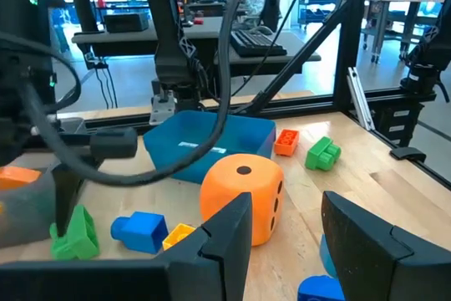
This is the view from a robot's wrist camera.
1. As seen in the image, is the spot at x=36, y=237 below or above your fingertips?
below
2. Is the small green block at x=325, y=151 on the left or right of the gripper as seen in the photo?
right
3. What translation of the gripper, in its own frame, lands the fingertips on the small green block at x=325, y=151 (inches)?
right 3.9; down 3.8; forward 12.9
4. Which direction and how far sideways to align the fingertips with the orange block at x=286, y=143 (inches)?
right 1.4
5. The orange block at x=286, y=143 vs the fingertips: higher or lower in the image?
higher
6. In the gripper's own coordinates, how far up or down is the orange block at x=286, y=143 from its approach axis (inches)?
down 3.7
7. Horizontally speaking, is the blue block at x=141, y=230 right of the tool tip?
no
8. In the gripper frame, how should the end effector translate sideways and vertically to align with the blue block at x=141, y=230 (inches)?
left 5.5; down 4.9
